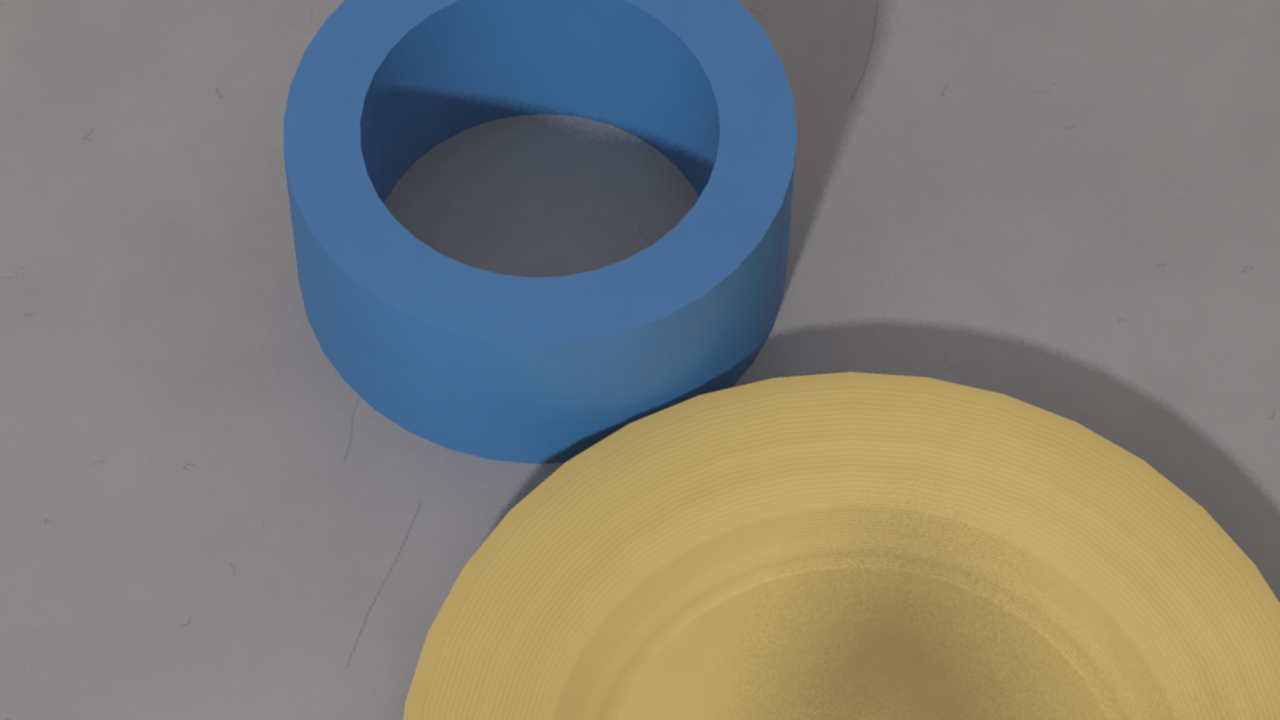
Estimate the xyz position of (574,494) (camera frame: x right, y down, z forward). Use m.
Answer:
(-0.014, 0.028, 0.791)

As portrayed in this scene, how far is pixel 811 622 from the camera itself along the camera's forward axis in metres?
0.789

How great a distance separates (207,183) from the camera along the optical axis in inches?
33.51

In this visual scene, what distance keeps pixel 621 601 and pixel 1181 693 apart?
116mm

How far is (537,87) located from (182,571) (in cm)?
14.0

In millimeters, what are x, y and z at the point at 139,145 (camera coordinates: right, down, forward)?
(-113, -48, 856)

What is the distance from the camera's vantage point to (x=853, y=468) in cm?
80.0

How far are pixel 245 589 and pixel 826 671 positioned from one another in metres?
0.123

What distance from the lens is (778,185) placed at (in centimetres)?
79.4

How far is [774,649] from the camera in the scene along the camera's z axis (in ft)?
2.577

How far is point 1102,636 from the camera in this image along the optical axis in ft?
2.572

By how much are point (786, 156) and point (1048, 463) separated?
8.5 cm

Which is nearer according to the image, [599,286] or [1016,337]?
[599,286]

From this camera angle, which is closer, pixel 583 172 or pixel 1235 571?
pixel 1235 571

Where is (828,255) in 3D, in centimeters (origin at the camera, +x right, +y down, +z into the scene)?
(4.2, -2.3, 84.2)

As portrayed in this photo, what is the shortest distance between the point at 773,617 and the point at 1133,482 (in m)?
0.081

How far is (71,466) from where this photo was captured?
81.2cm

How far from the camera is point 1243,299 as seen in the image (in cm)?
83.7

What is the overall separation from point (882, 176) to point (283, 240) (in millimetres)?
135

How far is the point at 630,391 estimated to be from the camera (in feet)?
2.608
